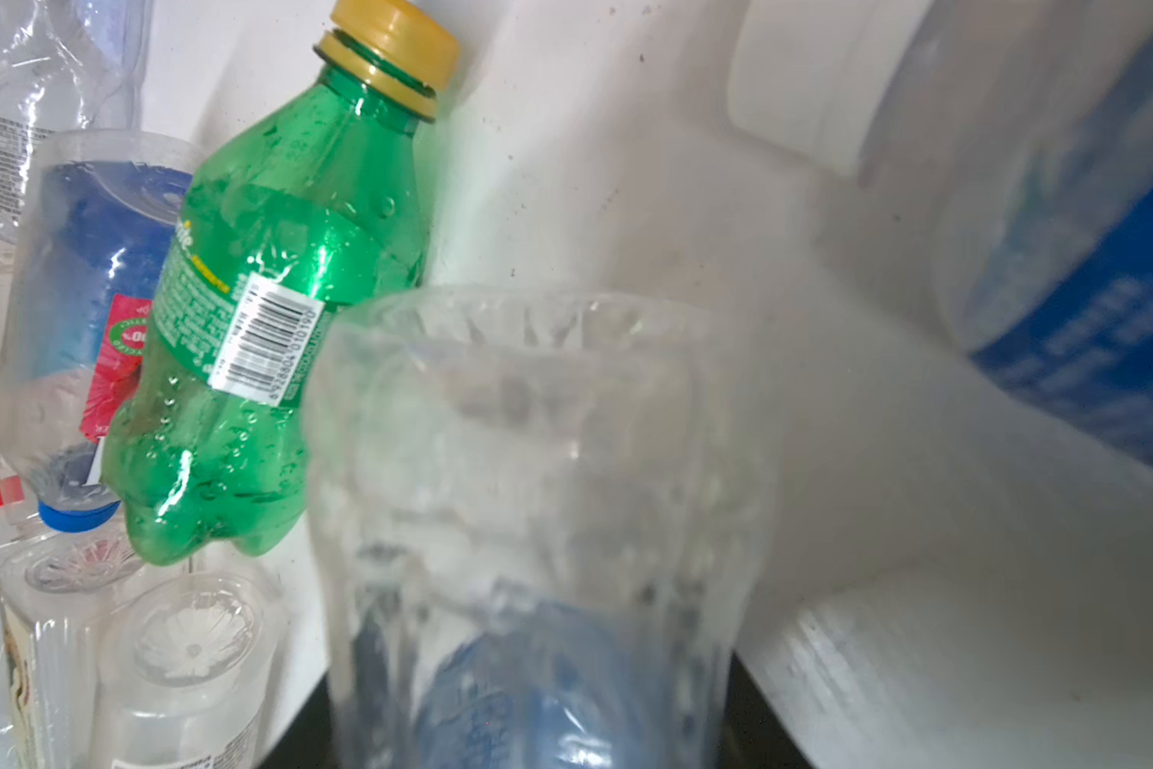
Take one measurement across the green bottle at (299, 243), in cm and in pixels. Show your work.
Actual size ≈ 16.7 cm
Endpoints: (141, 555), (418, 10)
Size in the image = √((418 - 141)² + (555 - 10)²) = 611 px
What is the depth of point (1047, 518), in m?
0.090
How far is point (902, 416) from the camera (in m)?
0.100
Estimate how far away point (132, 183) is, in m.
0.170
